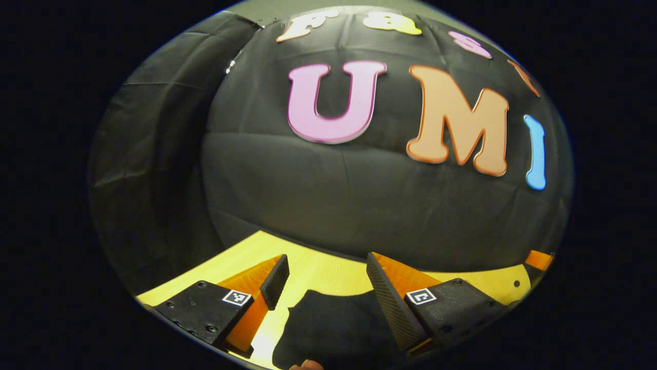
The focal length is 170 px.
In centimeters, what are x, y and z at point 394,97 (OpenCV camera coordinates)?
(16.8, -25.4, 33.1)

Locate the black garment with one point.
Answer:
(334, 329)

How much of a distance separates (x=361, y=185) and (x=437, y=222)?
0.24 m

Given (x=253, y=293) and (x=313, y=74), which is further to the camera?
(x=313, y=74)

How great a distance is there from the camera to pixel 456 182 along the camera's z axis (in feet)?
1.06

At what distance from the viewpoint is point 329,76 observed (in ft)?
1.22

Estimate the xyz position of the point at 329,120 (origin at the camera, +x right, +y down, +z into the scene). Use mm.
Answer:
(3, -200, 403)

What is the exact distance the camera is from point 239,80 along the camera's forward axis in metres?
0.46

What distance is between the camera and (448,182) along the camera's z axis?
13.06 inches

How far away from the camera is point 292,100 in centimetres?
42.1

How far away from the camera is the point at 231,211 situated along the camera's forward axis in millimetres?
549

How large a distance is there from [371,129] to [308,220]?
332 mm

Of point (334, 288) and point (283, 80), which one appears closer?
point (334, 288)

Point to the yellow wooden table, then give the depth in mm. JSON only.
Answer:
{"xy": [318, 269], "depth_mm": 357}

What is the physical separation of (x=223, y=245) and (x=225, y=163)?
46.0cm

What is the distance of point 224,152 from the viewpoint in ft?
1.70

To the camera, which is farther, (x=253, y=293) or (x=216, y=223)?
(x=216, y=223)

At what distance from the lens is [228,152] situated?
20.14 inches

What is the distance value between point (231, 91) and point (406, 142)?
2.277 feet
